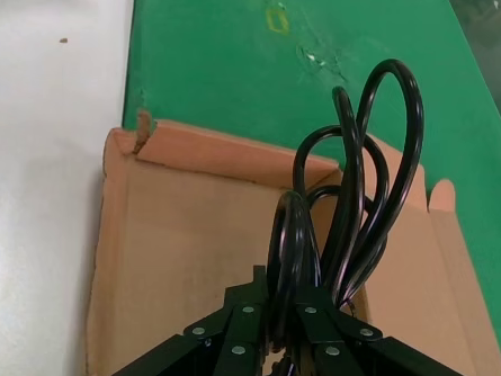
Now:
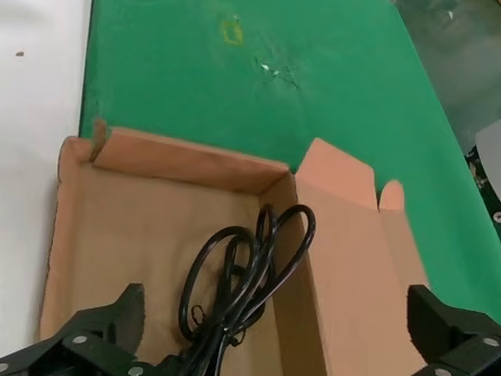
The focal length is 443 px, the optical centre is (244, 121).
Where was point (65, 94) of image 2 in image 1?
[109, 82]
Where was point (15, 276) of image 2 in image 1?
[58, 271]
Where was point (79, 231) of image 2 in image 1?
[123, 226]
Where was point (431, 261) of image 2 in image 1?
[484, 267]
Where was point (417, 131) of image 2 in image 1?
[468, 127]
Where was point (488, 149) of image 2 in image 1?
out of view
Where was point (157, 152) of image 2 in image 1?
[203, 146]
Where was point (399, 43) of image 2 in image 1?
[449, 34]
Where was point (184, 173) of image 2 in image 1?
[229, 168]
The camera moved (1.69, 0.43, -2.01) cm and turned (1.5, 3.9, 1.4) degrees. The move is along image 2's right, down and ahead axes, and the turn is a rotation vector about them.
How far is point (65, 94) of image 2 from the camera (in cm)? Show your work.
Same point in image 1: (109, 82)
Lens distortion: small
Without the rotation = (109, 82) rotated by (-1.5, -3.9, -1.4) degrees = (75, 97)
Disparity in x = 75 - 65 = 10 px
Pixels from centre = 75 - 244 = -169 px
Depth = (focal length * move right - pixels from centre * move ahead) / disparity = (443 * 1.69 - (-169) * (-2.01)) / 10 = (748.67 - 339.69) / 10 = 408.98 / 10 = 40.9 cm
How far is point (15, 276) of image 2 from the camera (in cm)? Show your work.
Same point in image 1: (58, 271)
Lens distortion: small
Without the rotation = (58, 271) rotated by (-1.5, -3.9, -1.4) degrees = (23, 294)
Disparity in y = 294 - 276 = 18 px
Pixels from centre = 294 - 121 = 173 px
Depth = (focal length * move down - pixels from centre * move ahead) / disparity = (443 * 0.43 - 173 * (-2.01)) / 18 = (190.49 - (-347.73)) / 18 = 538.22 / 18 = 29.9 cm
